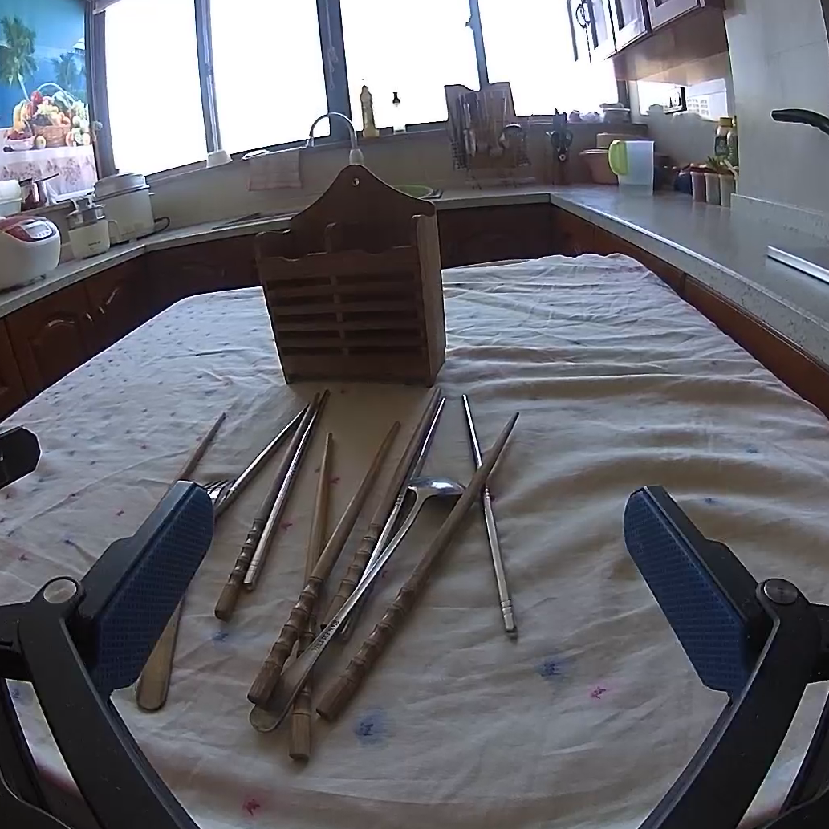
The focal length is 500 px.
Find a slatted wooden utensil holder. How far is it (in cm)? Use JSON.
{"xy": [349, 279], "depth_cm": 39.4}
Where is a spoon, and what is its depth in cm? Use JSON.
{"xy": [265, 717], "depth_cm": 14.0}
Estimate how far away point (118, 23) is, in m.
1.911
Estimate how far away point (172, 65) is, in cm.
201.1
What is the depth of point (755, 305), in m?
0.400
